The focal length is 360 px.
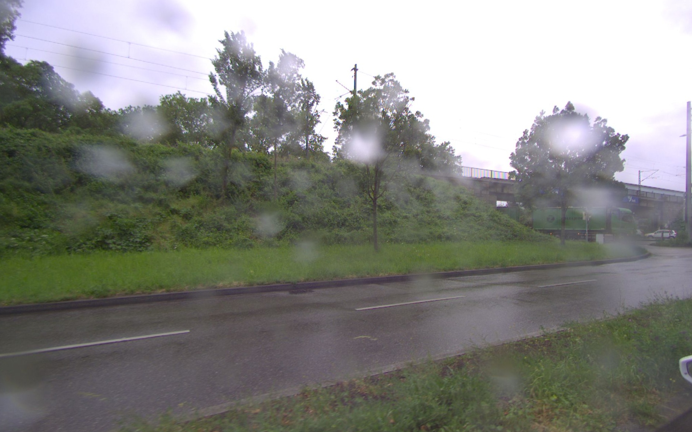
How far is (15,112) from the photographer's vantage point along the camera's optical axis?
37.5 m

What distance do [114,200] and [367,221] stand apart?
12.8 meters

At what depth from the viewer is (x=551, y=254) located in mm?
16159

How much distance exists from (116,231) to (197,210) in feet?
13.9

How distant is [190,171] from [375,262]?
13.5 metres

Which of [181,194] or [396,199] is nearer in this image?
[181,194]

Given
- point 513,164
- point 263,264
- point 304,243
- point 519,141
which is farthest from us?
point 513,164

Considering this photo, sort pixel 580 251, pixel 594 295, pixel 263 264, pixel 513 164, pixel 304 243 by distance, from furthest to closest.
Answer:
pixel 513 164 → pixel 580 251 → pixel 304 243 → pixel 263 264 → pixel 594 295

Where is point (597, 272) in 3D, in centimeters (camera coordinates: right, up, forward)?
(866, -186, 1221)

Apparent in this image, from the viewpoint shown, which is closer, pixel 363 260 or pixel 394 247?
pixel 363 260

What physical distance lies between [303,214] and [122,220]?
795 cm

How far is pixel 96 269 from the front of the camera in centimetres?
873

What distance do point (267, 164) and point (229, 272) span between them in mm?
16370

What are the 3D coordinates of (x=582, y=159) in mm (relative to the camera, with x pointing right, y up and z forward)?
(14485, 3355, 21802)

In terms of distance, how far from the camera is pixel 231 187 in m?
19.6

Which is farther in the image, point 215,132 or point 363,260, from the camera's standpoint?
point 215,132

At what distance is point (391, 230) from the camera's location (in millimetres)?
20911

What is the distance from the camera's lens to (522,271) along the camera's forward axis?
1492 centimetres

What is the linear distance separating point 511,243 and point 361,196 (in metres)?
9.44

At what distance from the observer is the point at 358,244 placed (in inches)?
659

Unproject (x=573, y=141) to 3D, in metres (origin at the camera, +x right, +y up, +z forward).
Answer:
(13.23, 4.14, 20.69)

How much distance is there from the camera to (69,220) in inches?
513

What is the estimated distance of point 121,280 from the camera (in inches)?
327
